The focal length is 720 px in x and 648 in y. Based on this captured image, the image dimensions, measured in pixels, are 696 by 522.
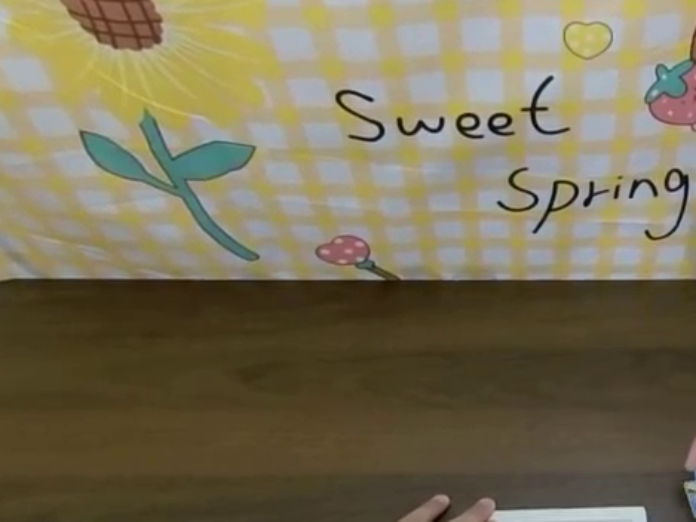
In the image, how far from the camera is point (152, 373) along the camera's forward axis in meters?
0.676

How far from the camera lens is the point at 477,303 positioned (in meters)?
0.663

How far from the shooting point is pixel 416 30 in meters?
0.471

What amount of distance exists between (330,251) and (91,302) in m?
0.246

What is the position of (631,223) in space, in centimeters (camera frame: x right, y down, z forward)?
(23.7, -3.7, 58.6)

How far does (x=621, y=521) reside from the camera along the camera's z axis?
0.458 m

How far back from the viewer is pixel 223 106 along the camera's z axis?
1.800ft

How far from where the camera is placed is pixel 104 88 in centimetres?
56.5

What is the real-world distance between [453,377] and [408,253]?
0.138 m

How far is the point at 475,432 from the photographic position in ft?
1.777

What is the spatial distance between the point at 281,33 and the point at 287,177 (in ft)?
0.458

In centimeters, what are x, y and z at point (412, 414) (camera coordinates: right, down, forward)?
(4.9, 13.2, 57.0)

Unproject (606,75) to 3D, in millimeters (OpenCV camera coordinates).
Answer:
(171, -142, 469)

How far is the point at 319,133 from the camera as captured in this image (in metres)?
0.549

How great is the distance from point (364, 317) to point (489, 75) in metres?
0.284

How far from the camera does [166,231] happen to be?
68.5 centimetres
